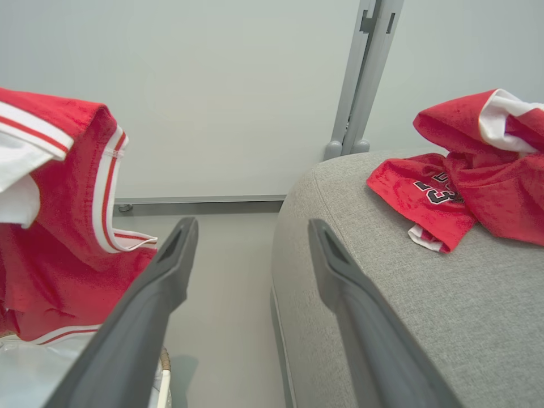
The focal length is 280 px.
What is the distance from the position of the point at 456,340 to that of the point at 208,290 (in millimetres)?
492

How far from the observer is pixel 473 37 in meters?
0.59

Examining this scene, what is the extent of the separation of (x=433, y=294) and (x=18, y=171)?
298mm

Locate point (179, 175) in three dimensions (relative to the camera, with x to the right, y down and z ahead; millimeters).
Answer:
(-236, -73, 690)

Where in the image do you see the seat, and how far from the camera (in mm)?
[447,317], 216 mm

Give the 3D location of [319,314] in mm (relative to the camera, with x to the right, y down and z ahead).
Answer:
(47, 110, 280)

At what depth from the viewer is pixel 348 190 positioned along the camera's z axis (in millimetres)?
347

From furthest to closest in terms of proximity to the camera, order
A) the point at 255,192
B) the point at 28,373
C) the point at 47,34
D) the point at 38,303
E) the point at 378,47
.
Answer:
the point at 255,192 → the point at 378,47 → the point at 47,34 → the point at 28,373 → the point at 38,303

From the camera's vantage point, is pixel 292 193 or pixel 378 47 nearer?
pixel 292 193

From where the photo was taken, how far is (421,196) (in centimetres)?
28.8

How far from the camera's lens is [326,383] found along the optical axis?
0.837ft

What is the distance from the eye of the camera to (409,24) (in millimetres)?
560

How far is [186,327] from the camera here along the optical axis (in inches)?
21.03

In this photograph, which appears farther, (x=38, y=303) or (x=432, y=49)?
(x=432, y=49)

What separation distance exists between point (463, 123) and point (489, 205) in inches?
2.98

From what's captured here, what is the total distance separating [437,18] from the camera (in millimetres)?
561

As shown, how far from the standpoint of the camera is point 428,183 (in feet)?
1.01

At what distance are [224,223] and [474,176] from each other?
60.6 centimetres

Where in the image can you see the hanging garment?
[22, 226]
